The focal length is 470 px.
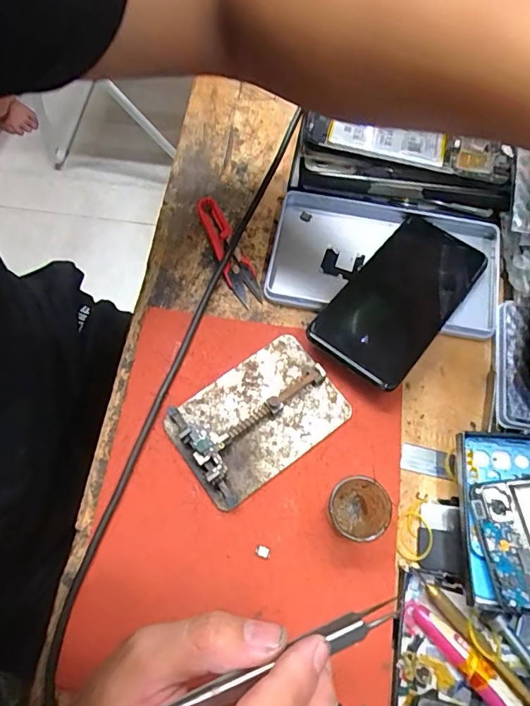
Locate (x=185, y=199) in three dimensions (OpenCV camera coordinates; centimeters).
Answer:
(-6.9, -13.2, 40.3)

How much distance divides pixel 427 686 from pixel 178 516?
0.614 ft

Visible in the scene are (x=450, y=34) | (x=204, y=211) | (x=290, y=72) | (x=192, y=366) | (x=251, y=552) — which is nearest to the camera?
(x=450, y=34)

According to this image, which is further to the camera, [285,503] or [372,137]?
[372,137]

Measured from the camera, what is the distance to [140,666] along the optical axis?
7.77 inches

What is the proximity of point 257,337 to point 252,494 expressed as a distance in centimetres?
11.7

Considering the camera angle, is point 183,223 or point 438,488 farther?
point 183,223

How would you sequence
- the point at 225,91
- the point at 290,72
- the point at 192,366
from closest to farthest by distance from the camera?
the point at 290,72
the point at 192,366
the point at 225,91

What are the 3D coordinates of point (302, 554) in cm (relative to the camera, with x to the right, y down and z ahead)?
(2.5, 13.4, 31.0)

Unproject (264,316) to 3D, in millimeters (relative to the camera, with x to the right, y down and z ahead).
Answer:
(0, -29, 372)

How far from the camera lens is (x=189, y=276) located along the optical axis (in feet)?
1.255

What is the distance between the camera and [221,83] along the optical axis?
0.438m

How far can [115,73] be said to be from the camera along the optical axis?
26.3 cm

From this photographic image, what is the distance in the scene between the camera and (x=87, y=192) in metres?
1.193

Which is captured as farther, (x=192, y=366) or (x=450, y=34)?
(x=192, y=366)

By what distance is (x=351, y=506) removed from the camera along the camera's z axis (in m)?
0.312

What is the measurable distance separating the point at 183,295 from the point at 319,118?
0.181 m

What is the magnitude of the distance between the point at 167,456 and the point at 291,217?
224mm

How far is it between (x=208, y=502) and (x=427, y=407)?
0.578 ft

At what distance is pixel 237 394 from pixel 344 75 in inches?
8.29

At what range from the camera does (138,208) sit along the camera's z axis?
119.5 cm

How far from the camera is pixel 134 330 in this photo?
14.48 inches

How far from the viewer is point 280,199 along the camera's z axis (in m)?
0.408
